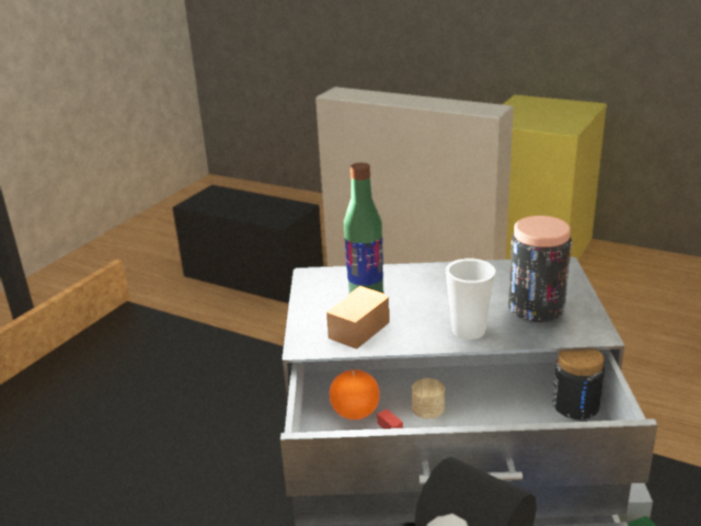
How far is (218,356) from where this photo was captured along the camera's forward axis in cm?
193.7

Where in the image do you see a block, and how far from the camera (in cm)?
(357,317), 115.2 cm

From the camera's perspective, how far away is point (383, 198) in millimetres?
2908

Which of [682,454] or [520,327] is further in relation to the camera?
[682,454]

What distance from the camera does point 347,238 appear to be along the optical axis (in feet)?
4.016

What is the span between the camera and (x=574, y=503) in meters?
1.127

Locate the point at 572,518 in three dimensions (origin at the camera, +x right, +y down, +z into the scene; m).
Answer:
(0.360, 0.415, 1.274)

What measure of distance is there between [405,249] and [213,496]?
5.246ft

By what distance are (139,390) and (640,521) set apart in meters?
1.108

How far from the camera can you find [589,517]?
1.274 meters

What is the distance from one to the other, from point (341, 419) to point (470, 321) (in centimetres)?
24.4

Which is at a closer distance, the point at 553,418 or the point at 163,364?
the point at 553,418

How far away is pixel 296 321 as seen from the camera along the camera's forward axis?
1240 millimetres

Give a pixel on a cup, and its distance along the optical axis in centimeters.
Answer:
(469, 296), 112.8 centimeters

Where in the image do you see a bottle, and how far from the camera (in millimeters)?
(363, 235), 1207 millimeters

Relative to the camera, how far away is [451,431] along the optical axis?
1004 mm

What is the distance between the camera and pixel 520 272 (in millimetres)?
1175

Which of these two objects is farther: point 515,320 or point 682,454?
point 682,454

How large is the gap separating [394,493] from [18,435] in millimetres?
984

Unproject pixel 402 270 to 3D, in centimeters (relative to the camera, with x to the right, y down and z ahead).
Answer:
(9.1, 1.2, 137.2)
